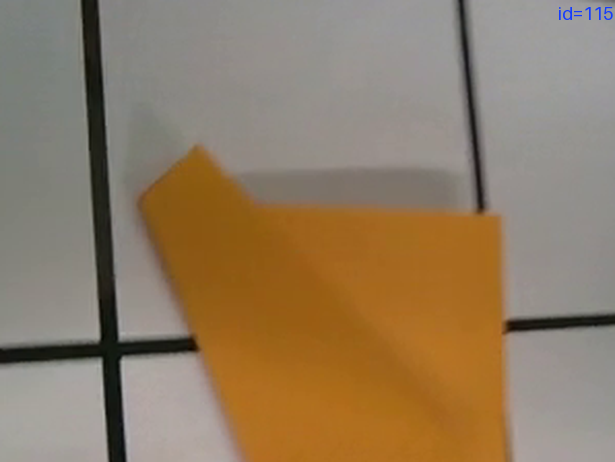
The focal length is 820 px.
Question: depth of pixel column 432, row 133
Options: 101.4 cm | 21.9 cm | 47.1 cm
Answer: 21.9 cm

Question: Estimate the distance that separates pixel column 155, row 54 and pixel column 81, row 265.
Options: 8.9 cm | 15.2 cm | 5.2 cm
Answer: 5.2 cm

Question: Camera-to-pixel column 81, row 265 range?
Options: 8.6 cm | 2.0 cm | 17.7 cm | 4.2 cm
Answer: 17.7 cm

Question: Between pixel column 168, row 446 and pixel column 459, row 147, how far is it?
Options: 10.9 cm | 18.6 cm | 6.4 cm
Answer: 10.9 cm

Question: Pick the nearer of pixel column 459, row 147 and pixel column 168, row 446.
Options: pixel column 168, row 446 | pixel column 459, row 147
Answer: pixel column 168, row 446

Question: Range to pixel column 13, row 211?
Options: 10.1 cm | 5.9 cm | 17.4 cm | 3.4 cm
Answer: 17.4 cm

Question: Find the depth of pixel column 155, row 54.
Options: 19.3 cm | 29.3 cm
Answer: 19.3 cm

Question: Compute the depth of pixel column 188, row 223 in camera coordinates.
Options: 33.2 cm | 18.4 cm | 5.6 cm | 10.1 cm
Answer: 18.4 cm

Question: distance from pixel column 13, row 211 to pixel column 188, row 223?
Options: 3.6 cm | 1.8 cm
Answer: 3.6 cm

